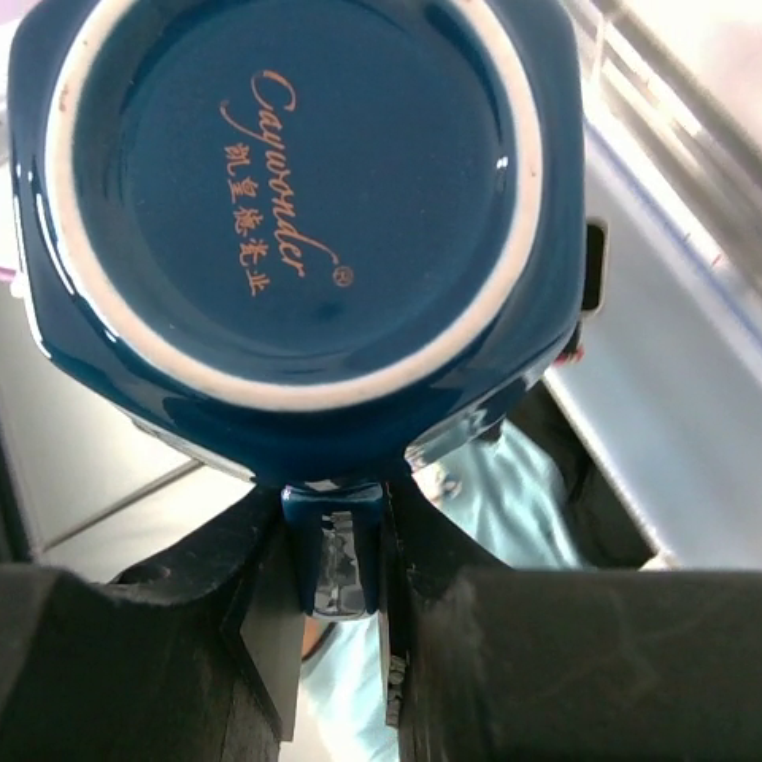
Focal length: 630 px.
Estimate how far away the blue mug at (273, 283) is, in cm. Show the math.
Actual size ~ 6.9 cm
Edge pixels: (27, 283), (581, 283)
Apparent size = 581 - 27 = 554 px
Depth = focal length * actual size / apparent size = 630 * 6.9 / 554 = 7.8 cm
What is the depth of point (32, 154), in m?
0.08
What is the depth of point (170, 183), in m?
0.08
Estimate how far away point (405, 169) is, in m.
0.08
